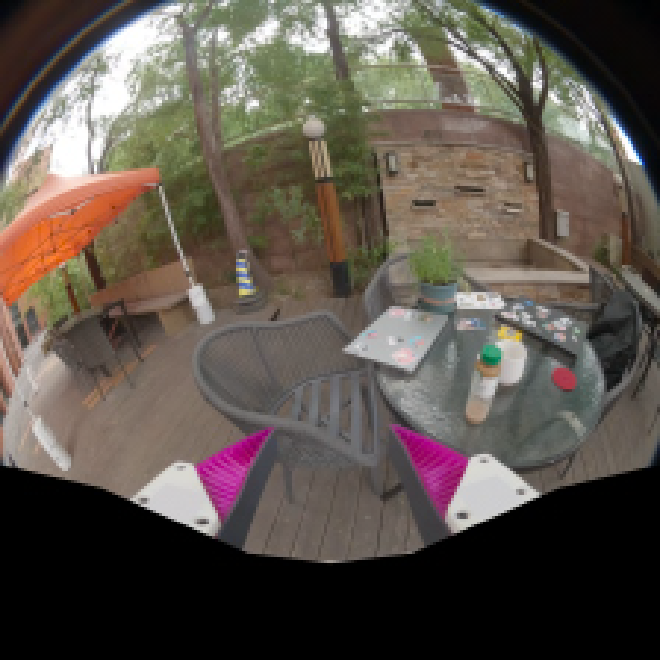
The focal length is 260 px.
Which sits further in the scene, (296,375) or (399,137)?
(399,137)

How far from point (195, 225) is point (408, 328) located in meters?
3.432

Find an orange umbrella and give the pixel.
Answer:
[75,225]

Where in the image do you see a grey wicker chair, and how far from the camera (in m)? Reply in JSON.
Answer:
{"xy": [287, 378], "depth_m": 1.105}

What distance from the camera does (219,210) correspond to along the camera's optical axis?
3.022 metres

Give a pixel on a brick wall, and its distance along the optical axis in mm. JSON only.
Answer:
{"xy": [458, 192], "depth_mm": 2995}

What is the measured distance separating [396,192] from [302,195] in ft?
4.557

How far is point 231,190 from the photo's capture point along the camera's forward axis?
9.516ft

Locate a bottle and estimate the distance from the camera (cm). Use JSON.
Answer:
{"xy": [484, 387], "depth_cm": 40.0}

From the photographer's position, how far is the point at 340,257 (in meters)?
2.861

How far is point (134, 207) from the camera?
2871 millimetres

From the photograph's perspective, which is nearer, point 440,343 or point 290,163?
point 440,343

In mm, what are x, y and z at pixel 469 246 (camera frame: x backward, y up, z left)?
(-3341, 1248, -2107)

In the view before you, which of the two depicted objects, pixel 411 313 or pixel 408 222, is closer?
pixel 411 313

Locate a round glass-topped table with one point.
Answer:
(561, 422)

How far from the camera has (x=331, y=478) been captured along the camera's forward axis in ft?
3.700

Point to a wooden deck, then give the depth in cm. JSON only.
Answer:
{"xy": [134, 428], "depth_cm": 144.0}

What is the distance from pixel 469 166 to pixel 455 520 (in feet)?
13.488

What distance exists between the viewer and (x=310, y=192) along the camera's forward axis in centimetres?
286.0

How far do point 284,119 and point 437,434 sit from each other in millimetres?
3433

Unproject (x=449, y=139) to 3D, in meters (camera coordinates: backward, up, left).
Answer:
(-2.615, 2.698, -1.702)

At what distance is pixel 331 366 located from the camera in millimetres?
1111

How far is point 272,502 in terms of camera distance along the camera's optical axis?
103.5cm
